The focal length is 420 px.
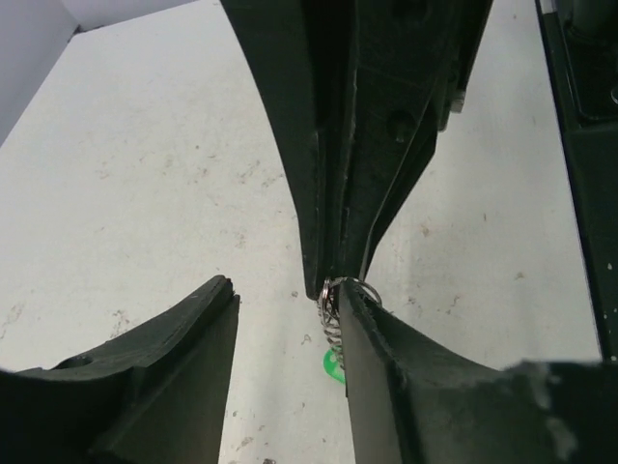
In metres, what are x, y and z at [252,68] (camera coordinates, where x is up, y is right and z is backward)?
(0.046, -0.016, -0.117)

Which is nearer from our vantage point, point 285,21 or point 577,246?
point 285,21

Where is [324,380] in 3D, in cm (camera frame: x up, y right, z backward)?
(-10.0, 1.0, -27.9)

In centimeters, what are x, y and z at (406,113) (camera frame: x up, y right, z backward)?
(3.2, 2.6, -11.4)

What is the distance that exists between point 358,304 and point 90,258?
0.385 metres

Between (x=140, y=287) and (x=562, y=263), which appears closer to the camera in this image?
(x=562, y=263)

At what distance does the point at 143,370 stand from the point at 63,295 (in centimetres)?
40.1

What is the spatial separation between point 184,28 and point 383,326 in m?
0.639

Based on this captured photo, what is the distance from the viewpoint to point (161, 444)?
6.8 cm

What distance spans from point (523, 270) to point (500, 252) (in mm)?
19

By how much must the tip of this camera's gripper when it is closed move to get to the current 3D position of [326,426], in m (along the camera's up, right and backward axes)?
(-0.105, 0.020, -0.115)

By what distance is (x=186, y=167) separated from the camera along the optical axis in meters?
0.441

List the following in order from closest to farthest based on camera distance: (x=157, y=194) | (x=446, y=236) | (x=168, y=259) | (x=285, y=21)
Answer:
(x=285, y=21), (x=446, y=236), (x=168, y=259), (x=157, y=194)

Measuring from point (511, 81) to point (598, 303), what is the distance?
204 mm

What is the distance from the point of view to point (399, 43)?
9.9 cm

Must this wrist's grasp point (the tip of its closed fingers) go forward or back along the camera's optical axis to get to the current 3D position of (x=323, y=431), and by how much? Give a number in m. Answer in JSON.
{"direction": "forward", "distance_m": 0.114}

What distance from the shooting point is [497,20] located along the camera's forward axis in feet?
1.336

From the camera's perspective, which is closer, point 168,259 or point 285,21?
point 285,21

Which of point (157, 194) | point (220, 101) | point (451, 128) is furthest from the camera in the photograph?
point (220, 101)

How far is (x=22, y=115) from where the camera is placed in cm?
63.2

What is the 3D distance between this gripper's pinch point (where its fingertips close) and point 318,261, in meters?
0.015

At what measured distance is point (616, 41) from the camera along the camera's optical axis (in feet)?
1.082

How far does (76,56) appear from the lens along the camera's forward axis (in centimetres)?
68.2

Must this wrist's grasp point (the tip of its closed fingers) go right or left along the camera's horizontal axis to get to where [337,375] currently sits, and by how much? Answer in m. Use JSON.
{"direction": "right", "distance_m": 0.027}

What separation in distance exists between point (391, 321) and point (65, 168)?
540 millimetres

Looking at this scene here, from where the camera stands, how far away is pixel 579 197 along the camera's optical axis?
29.1 centimetres

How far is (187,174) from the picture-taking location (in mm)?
435
